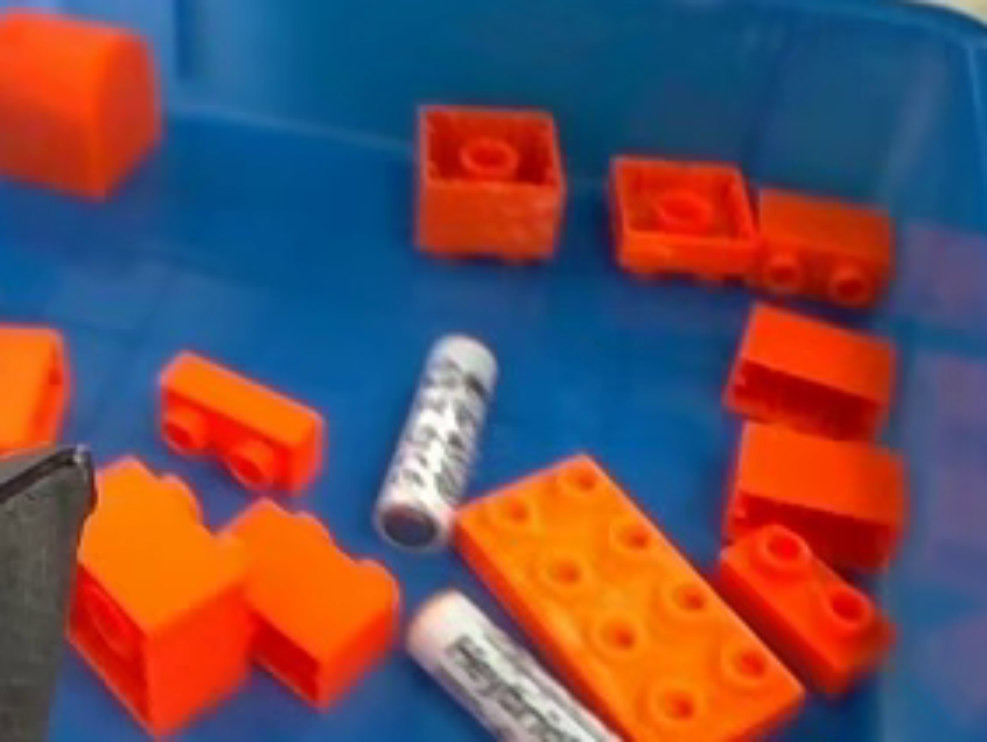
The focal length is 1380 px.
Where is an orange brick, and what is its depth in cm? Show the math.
Location: (624, 614)
Edge pixels: (504, 488), (740, 741)
Apparent size = sqrt((740 - 504)^2 + (741 - 488)^2) = 346 px
Real size: about 5.9 cm
Depth = focal length * real size / apparent size = 1380 * 5.9 / 346 = 23.5 cm
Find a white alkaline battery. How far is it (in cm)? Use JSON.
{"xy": [467, 656], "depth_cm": 22.2}
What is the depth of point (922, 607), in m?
0.228
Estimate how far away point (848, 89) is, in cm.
31.0
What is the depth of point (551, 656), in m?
0.230
